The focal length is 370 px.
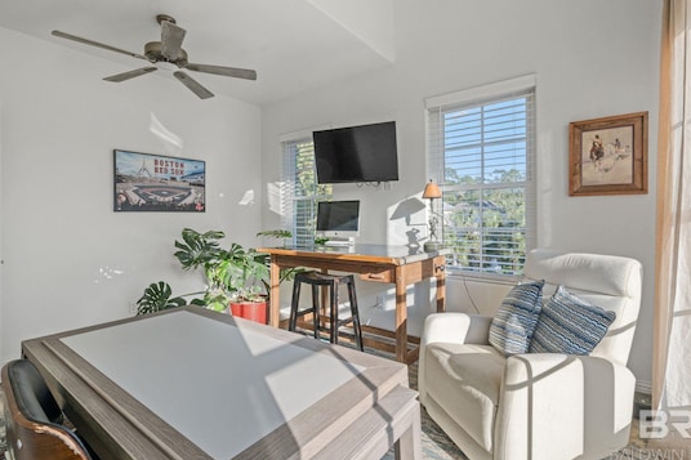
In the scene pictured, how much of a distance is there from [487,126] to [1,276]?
155 inches

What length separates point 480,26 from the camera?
299 centimetres

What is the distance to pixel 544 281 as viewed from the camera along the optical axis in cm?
224

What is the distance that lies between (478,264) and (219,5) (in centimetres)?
279

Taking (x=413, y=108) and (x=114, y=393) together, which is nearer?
(x=114, y=393)

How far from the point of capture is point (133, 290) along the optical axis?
3.66m

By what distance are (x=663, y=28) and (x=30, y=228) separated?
4527mm

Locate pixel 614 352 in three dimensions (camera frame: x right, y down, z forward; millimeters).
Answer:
(1334, 605, 1824)

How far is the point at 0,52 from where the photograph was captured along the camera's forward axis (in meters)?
2.89

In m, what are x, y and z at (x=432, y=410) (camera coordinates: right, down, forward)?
(0.49, 1.00, 2.08)

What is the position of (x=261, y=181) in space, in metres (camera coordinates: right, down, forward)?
(-1.09, -0.64, 4.84)

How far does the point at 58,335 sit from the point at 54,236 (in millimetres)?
2101

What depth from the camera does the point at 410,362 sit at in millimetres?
2953

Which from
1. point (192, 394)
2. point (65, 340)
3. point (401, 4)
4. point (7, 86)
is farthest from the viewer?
point (401, 4)

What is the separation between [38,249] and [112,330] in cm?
216

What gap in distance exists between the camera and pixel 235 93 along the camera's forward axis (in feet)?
14.2

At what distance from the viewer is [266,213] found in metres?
4.82

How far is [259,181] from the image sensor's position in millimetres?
4827

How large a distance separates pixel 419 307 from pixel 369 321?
0.61 meters

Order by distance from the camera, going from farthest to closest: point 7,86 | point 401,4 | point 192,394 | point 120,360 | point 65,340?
point 401,4
point 7,86
point 65,340
point 120,360
point 192,394

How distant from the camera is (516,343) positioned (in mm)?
1982

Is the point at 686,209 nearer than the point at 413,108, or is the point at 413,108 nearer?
the point at 686,209

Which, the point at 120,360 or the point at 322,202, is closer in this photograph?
the point at 120,360
